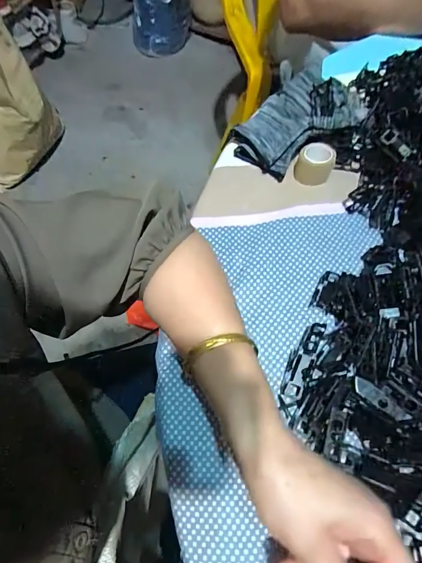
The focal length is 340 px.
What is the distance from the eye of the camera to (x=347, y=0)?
581 mm

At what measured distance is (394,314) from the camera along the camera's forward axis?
31.2 cm

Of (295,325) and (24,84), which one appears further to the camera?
(24,84)

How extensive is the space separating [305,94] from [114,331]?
0.92 metres

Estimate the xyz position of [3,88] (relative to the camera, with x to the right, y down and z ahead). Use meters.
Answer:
(-0.725, -0.651, 1.176)

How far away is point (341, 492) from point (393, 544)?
3.4cm

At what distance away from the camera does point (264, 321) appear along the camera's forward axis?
323 mm

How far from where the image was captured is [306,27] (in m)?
0.66

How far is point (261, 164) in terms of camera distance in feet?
1.36

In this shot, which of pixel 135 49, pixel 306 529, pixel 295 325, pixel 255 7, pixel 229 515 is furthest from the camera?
pixel 135 49

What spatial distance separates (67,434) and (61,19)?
2.50 m

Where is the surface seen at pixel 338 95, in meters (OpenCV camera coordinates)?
(0.130, -0.192, 0.418)

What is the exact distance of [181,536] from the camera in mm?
227

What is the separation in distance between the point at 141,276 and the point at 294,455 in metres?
0.17

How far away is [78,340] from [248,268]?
0.90 metres

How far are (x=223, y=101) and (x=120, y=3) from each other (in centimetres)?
97.1

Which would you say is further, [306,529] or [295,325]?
[295,325]

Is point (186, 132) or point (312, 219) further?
point (186, 132)

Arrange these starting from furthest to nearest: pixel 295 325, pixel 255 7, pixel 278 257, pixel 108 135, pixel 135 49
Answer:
pixel 135 49
pixel 108 135
pixel 255 7
pixel 278 257
pixel 295 325

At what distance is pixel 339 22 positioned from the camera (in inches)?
24.27

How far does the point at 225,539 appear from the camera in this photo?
229 mm

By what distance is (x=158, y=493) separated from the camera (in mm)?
761

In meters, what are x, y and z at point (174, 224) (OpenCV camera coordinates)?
(-0.033, -0.043, 0.283)
